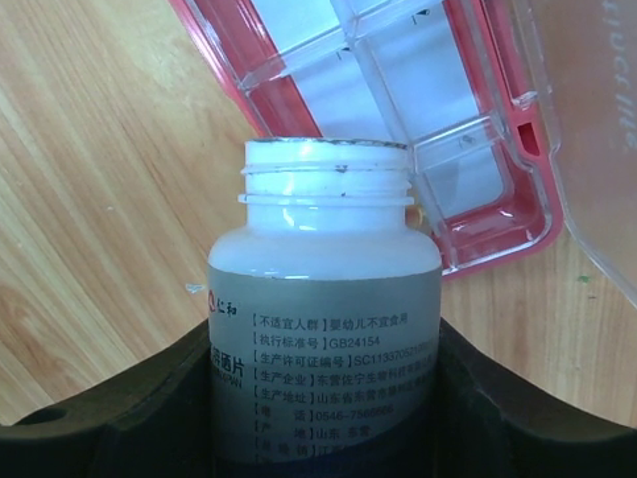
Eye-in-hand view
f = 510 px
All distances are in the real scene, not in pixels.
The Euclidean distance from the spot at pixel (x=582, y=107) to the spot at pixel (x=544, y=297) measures 89 mm.
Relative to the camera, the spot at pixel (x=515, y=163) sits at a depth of 136 mm.
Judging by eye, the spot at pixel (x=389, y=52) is 128 mm from the camera.
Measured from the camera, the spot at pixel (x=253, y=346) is 94 mm away.
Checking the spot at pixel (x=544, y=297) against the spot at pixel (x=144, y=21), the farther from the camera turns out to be the spot at pixel (x=544, y=297).
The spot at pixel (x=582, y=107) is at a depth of 101 mm.
